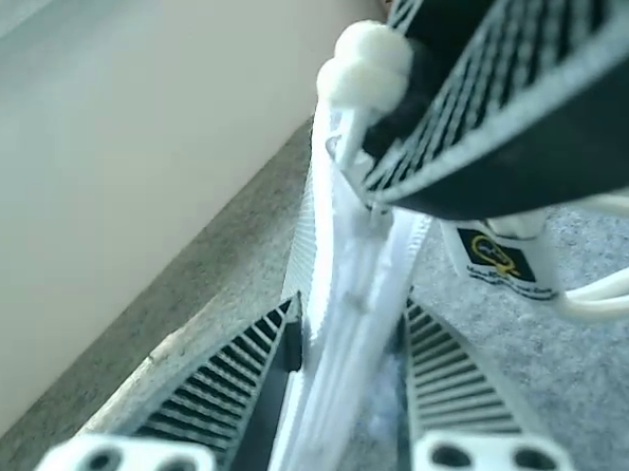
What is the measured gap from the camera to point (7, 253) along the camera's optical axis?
408 mm

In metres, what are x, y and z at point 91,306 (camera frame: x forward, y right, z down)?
(0.459, -0.214, 0.068)

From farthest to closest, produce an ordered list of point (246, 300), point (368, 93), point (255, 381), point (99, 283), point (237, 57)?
point (237, 57)
point (99, 283)
point (246, 300)
point (255, 381)
point (368, 93)

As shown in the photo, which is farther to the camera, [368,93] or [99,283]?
[99,283]

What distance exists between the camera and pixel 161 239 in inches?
19.21

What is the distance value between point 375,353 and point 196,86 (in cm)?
43.5

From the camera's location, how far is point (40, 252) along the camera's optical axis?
1.390 feet

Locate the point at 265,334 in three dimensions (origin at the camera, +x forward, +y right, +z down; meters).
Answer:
(0.114, -0.012, 0.024)

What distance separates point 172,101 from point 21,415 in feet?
1.065

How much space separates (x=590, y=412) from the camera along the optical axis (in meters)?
0.207

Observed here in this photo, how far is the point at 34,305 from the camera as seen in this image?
0.429m

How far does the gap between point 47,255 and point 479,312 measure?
0.368 m

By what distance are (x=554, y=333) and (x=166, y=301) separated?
332 millimetres

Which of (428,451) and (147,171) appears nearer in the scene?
(428,451)

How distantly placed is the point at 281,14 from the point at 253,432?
52.0 centimetres

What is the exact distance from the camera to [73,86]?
0.415 m

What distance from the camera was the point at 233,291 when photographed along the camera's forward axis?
40.4 cm

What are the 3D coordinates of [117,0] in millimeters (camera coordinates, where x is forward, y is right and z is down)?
(425, -174, -208)

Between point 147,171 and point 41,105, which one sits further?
point 147,171

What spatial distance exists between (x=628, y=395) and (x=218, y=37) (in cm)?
45.6

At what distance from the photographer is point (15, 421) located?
1.427 ft

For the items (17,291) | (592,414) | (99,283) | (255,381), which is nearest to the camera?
(255,381)

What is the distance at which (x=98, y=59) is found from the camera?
42.4 centimetres
